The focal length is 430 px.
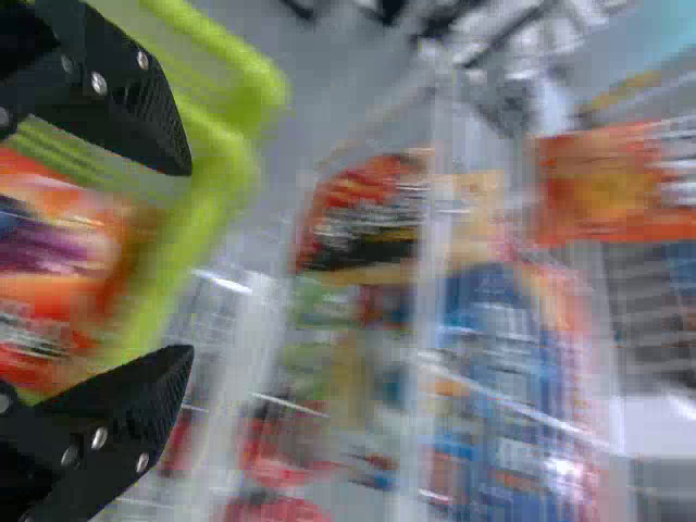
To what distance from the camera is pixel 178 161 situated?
0.152m

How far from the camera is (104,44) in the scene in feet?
0.356

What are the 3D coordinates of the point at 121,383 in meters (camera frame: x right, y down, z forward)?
(-0.072, 0.039, 0.133)

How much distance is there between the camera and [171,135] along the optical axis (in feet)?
0.470

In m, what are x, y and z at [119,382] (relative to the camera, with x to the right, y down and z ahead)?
(-0.073, 0.039, 0.134)

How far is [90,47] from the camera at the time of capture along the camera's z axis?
0.104 meters

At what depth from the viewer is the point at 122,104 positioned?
4.61 inches

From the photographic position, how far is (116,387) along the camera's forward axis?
13.1cm

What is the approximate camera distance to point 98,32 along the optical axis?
0.348ft

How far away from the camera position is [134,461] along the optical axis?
0.125m

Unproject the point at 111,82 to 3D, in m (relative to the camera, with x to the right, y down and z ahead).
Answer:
(-0.064, -0.047, 0.112)

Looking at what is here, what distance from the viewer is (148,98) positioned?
127mm
